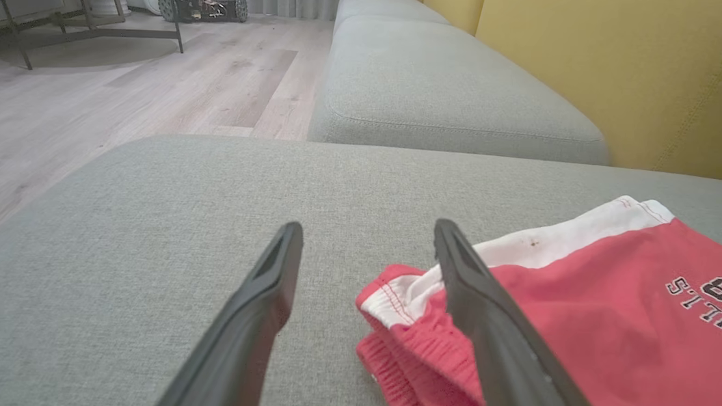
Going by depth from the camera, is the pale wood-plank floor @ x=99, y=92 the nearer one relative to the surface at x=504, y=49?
No
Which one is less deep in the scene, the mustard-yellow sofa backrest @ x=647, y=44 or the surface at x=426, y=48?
The mustard-yellow sofa backrest @ x=647, y=44
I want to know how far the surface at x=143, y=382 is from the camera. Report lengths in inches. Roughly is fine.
Approximately 6 inches
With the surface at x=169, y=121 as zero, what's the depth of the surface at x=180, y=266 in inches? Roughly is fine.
Approximately -39 inches
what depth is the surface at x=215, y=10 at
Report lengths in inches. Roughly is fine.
Approximately 108 inches
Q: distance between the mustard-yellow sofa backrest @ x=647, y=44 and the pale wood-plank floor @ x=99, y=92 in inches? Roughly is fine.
Approximately 71 inches
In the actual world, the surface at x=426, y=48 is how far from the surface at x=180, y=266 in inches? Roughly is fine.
Approximately 34 inches
